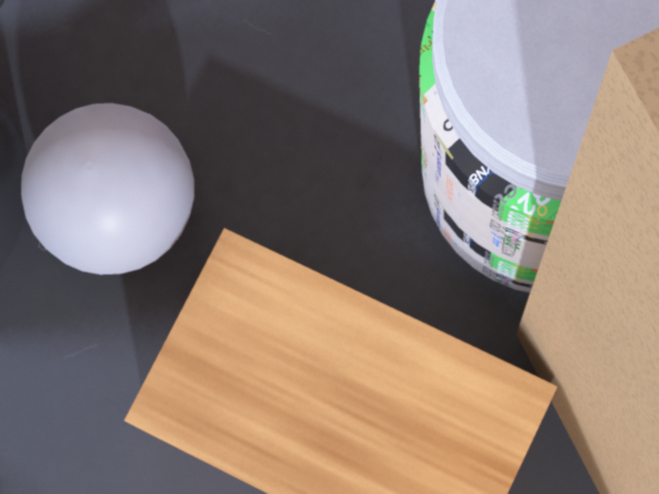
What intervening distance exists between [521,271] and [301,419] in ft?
0.217

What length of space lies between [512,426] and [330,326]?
0.051m

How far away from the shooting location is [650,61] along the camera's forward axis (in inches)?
7.30

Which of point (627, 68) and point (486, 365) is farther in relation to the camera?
point (486, 365)

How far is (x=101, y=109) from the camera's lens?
0.383 m

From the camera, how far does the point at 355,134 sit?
416 millimetres

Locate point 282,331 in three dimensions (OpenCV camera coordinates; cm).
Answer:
(-1.2, 2.1, 37.1)

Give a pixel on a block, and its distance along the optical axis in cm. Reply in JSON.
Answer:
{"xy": [331, 388], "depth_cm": 36.7}

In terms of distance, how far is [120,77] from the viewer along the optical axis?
0.424 meters

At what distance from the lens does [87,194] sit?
371 mm

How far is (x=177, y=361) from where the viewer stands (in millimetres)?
371

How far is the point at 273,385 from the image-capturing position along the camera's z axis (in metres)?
0.368

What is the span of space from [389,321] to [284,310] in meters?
0.026

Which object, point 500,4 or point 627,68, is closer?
point 627,68

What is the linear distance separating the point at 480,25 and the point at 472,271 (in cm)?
11.1

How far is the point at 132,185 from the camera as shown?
37.3cm

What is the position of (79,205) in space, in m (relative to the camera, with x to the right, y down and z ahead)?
(-0.062, -0.010, 0.372)

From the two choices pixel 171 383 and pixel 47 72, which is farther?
pixel 47 72
